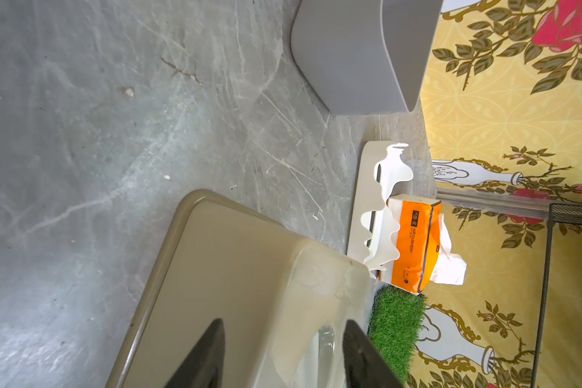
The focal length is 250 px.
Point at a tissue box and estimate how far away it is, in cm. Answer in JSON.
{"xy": [416, 240], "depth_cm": 43.5}
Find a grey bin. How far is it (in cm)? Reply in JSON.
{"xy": [363, 33], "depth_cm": 17.8}
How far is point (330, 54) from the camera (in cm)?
20.6
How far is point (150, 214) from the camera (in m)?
0.157
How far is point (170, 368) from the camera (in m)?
0.140
